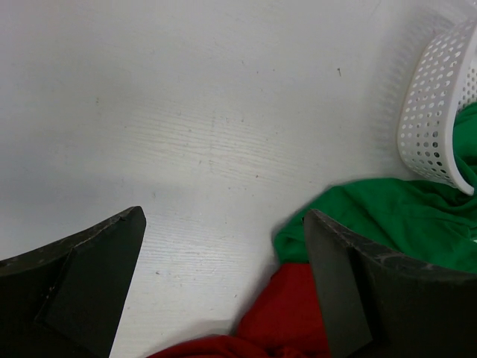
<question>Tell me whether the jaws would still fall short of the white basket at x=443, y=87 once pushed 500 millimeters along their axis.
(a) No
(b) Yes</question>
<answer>(a) No</answer>
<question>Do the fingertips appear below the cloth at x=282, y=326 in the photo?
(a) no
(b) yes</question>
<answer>(a) no</answer>
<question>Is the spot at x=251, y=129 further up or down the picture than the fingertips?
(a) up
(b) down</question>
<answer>(a) up</answer>
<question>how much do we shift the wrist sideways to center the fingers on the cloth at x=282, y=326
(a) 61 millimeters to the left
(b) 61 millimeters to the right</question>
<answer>(b) 61 millimeters to the right</answer>
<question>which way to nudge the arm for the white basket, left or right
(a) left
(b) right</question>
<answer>(b) right</answer>
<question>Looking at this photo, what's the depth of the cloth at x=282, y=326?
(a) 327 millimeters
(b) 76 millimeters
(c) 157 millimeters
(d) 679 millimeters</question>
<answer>(a) 327 millimeters</answer>
